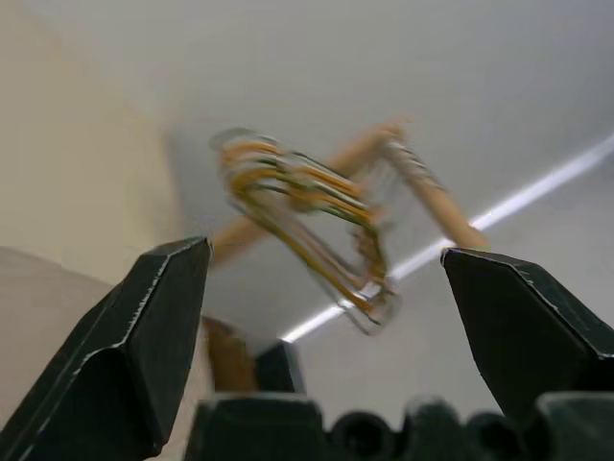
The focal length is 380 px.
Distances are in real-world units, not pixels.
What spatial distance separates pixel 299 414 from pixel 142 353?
0.029 metres

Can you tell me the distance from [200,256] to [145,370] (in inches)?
1.50

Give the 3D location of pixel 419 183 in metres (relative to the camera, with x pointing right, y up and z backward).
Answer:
(0.129, 0.051, -0.425)

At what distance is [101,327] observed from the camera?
0.061 meters

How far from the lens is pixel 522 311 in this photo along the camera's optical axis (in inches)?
2.88

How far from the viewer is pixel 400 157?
1.472ft

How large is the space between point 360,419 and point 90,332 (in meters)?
0.044

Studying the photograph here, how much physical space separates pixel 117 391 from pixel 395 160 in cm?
42.8

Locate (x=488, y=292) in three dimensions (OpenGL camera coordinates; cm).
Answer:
(4.1, -1.4, -8.5)

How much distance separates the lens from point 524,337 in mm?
73

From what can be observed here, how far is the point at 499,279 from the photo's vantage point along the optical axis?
0.081 m

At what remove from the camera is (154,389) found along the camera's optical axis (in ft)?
0.216

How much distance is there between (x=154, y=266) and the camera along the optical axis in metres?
0.073

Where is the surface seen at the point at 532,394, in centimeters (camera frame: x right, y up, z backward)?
(4.3, -3.1, -7.1)

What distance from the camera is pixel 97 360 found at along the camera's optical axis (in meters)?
0.057

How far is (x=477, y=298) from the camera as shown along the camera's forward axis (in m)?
0.089

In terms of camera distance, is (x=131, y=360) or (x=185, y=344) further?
(x=185, y=344)

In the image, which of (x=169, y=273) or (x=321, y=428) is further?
(x=169, y=273)

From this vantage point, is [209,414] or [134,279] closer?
[209,414]

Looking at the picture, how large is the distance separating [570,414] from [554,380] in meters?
0.018

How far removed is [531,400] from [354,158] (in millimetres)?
443
